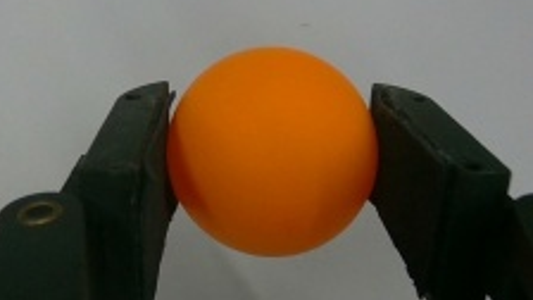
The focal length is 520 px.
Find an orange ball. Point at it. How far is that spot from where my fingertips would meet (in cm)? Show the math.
Where the fingertips would meet: pixel (268, 124), depth ≈ 11.2 cm
Orange ball: pixel (272, 129), depth ≈ 7.5 cm
Ahead = object depth − fingertip depth = 7.5 − 11.2 = -3.7 cm
Right of the fingertips ≈ -0.2 cm
Down from the fingertips ≈ -0.1 cm
Total distance = √(ahead² + right² + down²) = √((-3.7)² + (-0.2)² + (-0.1)²) = 3.7 cm
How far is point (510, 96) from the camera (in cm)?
19.2
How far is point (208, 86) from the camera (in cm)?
8.2
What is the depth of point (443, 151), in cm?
6.9
